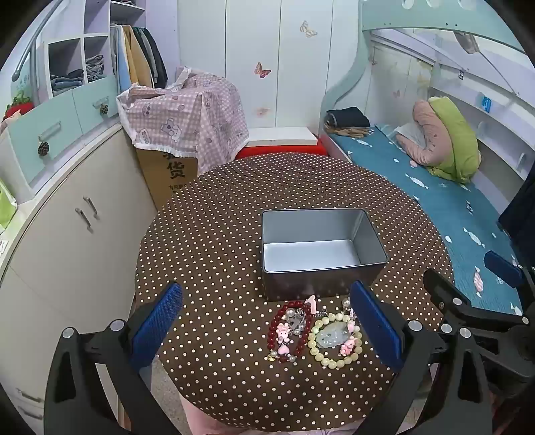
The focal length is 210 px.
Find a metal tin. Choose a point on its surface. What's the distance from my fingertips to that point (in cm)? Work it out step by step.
Where the fingertips would meet: pixel (268, 278), depth ≈ 13.1 cm
Metal tin: pixel (314, 251), depth ≈ 30.2 cm
Forward = object depth - fingertip depth = 30.2 - 13.1 = 17.1 cm
Right of the fingertips ≈ 6.9 cm
Down from the fingertips ≈ 0.5 cm
Total distance = √(forward² + right² + down²) = √(17.1² + 6.9² + 0.5²) = 18.4 cm
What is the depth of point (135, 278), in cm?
26.4
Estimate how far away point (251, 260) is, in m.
0.297
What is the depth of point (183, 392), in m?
0.159
